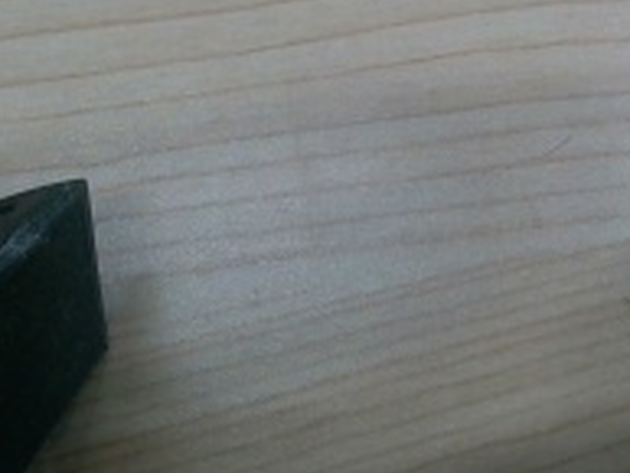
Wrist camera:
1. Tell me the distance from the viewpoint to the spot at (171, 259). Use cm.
10.4 cm
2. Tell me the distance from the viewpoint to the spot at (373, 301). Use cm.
10.0 cm
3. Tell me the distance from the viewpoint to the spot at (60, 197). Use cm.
8.1 cm
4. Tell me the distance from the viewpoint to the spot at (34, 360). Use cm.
7.6 cm
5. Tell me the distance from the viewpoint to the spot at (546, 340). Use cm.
9.6 cm
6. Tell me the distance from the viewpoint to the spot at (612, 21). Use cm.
11.4 cm
